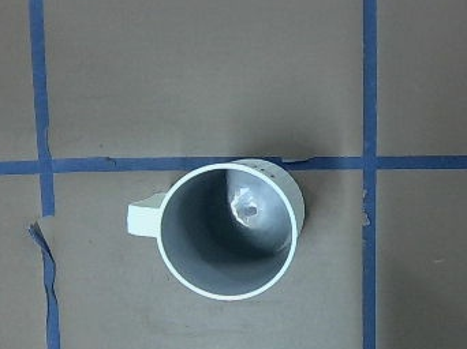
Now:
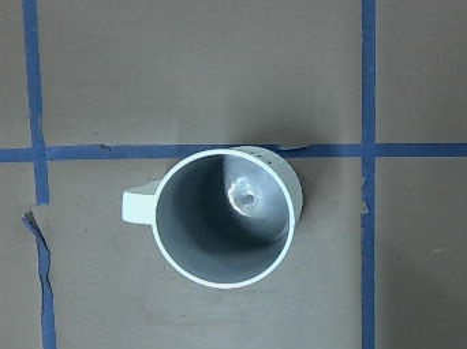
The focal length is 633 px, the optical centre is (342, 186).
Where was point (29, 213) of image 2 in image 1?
[35, 224]
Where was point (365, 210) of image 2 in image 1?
[366, 222]
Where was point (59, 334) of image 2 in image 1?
[63, 344]
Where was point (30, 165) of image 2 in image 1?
[36, 177]
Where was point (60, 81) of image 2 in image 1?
[66, 94]
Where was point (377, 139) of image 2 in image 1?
[378, 152]
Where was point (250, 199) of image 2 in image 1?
[253, 211]
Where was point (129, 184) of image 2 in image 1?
[133, 197]
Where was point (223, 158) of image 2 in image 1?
[227, 172]
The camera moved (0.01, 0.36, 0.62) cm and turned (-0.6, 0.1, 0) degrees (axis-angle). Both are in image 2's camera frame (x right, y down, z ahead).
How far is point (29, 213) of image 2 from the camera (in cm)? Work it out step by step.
In image 1: (35, 224)
Lens distortion: small
With the camera's turn undone = (35, 224) rotated by (0.6, -0.1, 0) degrees = (34, 217)
Shift in x = 34 - 29 = 5 px, too small to triangulate
Depth by eye: about 46.6 cm
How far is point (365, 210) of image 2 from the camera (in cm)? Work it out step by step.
In image 1: (366, 222)
Lens distortion: small
With the camera's turn undone = (366, 222) rotated by (0.6, -0.1, 0) degrees = (365, 215)
Shift in y = 215 - 210 = 5 px, too small to triangulate
Depth by eye: about 46.0 cm
